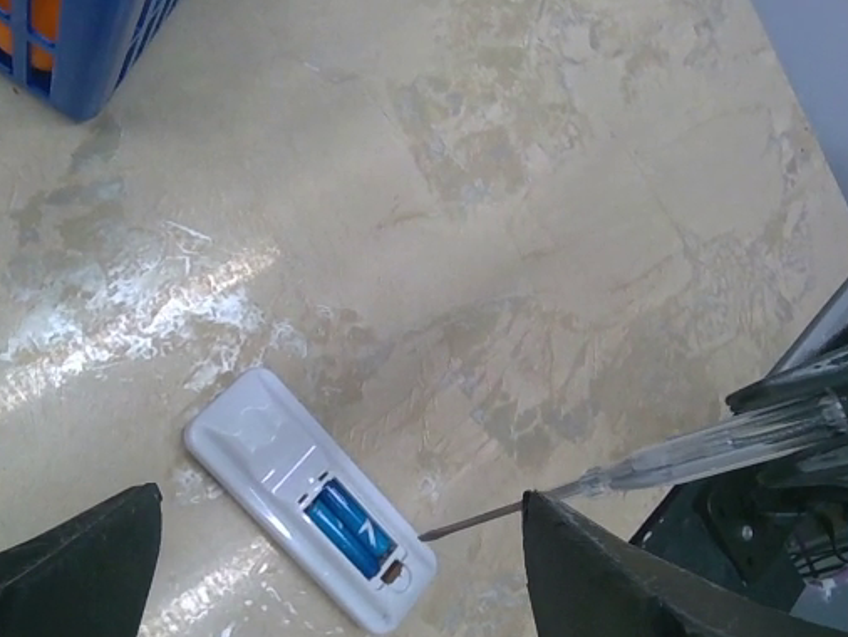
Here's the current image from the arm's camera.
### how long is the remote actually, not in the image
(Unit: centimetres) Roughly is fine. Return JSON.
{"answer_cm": 13}

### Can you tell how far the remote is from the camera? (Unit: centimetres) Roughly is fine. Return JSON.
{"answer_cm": 28}

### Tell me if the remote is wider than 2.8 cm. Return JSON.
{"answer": true}

